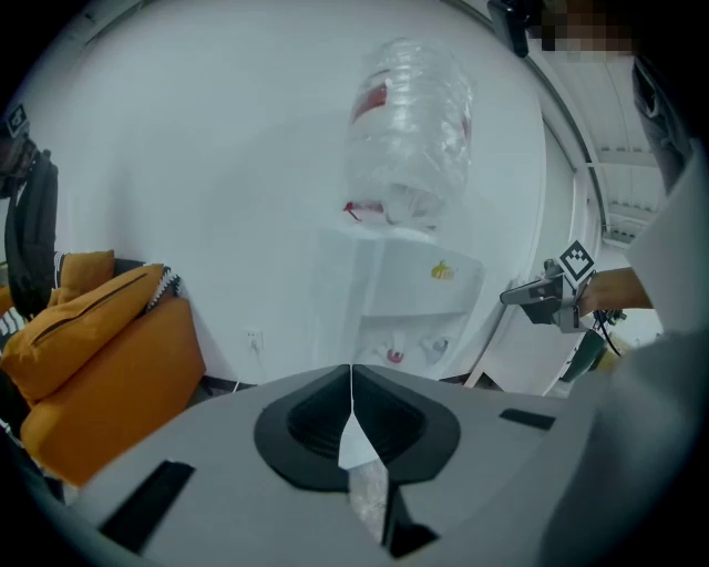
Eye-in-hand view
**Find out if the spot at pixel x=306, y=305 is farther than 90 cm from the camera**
No

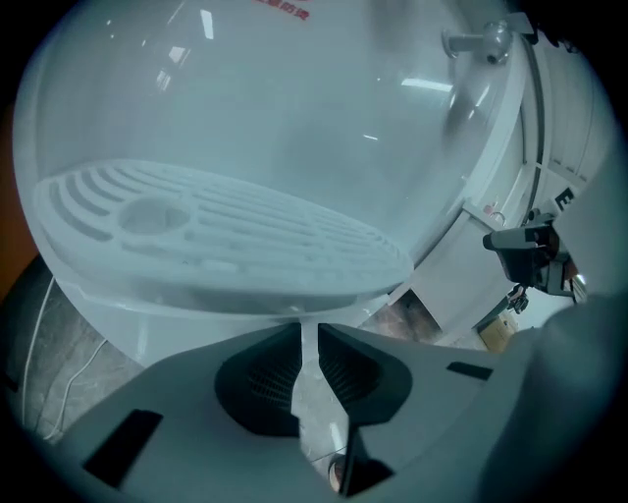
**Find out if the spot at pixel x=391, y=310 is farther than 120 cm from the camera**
No

